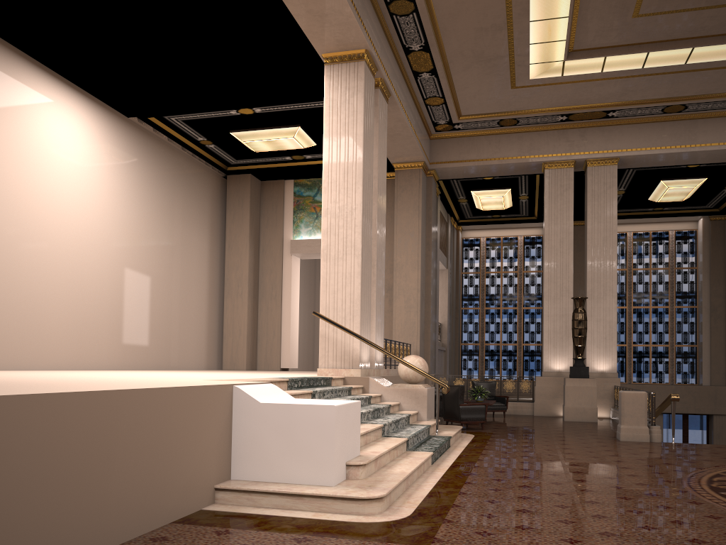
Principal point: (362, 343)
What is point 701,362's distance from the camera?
2094 centimetres

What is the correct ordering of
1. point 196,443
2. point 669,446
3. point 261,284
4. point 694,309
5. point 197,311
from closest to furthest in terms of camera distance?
point 196,443, point 669,446, point 197,311, point 261,284, point 694,309

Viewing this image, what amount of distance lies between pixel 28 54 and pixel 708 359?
2068 centimetres

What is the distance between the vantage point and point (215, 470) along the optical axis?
5.09 meters

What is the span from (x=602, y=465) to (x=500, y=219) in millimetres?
16119

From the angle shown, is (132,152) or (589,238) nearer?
(132,152)

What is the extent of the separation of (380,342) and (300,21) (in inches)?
214

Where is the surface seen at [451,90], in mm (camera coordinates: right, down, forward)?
(1945, -5588, 13766)

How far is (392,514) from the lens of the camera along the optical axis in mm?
4797

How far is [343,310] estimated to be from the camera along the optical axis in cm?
1025

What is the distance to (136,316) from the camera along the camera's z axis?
13.7 meters

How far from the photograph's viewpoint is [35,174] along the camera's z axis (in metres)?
10.9

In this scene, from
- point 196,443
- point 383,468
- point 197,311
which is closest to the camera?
point 196,443

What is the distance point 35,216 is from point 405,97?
299 inches

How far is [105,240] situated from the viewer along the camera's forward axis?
498 inches

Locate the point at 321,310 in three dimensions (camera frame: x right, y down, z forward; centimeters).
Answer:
(-69, -56, 1035)

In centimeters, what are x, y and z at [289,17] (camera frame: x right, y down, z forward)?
(-110, -490, 937)

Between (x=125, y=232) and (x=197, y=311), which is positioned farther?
(x=197, y=311)

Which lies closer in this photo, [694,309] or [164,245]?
[164,245]

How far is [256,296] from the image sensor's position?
1751 centimetres

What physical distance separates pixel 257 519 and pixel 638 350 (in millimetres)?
20214

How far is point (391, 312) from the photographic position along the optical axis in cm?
1665

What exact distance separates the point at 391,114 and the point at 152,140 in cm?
553
